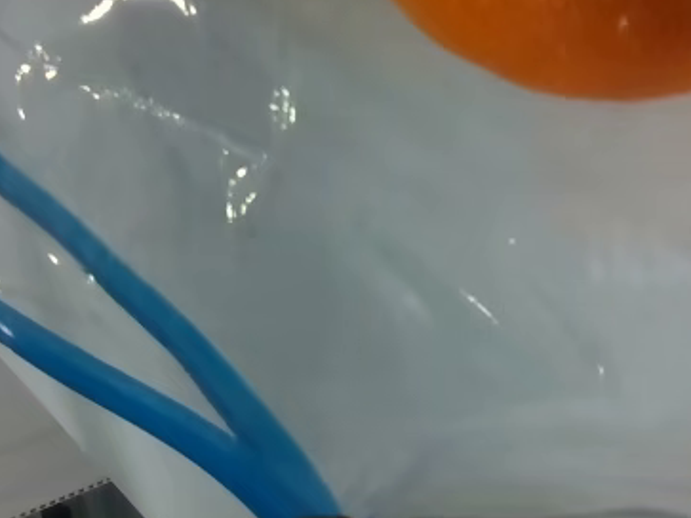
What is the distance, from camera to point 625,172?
0.229 meters

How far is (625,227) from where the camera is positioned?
0.235 m

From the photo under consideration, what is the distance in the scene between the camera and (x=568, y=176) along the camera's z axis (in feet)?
0.801

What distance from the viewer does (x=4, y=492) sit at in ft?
4.785

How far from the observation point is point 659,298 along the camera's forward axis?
23.2 centimetres

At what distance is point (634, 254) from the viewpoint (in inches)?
9.24

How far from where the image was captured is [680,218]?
0.219m

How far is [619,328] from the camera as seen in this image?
0.246 meters

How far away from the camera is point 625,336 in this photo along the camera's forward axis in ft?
0.808
